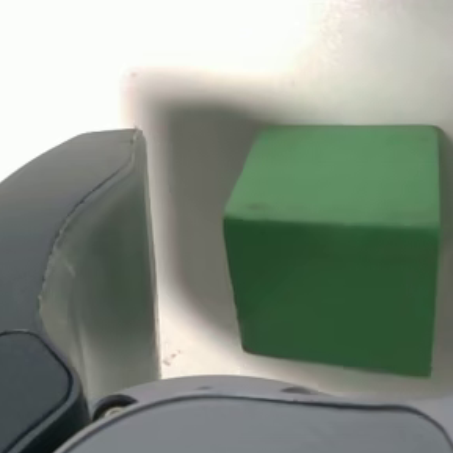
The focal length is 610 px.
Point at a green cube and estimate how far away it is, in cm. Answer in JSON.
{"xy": [333, 210], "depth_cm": 11.9}
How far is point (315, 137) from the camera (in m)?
0.14
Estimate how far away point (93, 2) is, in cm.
15.3
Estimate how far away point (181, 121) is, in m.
0.16
